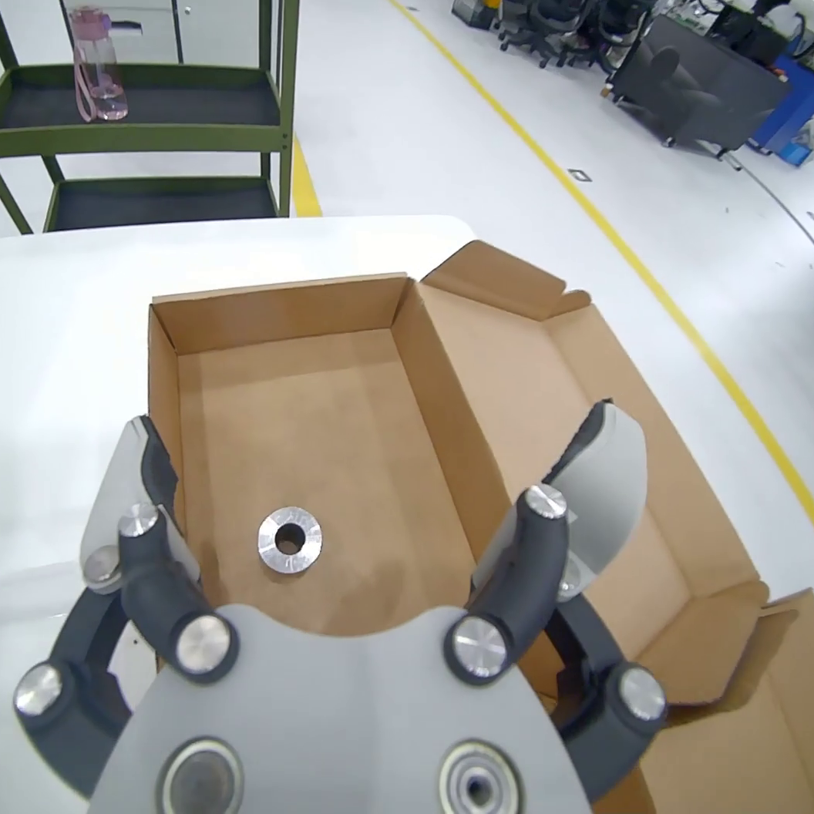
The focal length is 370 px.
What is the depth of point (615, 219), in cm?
170.5
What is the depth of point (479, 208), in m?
1.567
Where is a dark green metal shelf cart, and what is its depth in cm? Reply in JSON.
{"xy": [132, 132], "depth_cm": 73.3}
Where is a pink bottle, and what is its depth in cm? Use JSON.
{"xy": [95, 66], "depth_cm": 74.4}
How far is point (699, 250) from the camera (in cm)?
171.1
